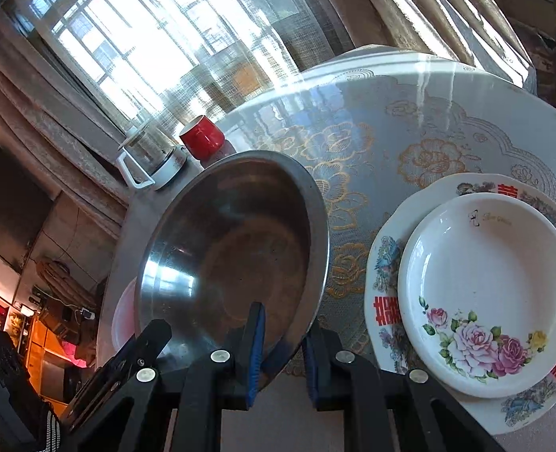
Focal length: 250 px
For my depth test, please say which of the surface at <356, 131> and the white flowered plate at <486, 300> is the farther object. Reply in plain English.
The surface at <356, 131> is more distant.
Can you tell if the larger patterned plate at <386, 253> is closer to the camera than the table at <367, 125>?
Yes
From where this photo was taken, how far away is the surface at <326, 433>? No need to be exact. Reply in plain English.
That's 13 cm.
From where the camera sits, does the surface at <227, 173> lie nearer than the surface at <84, 289>?
Yes
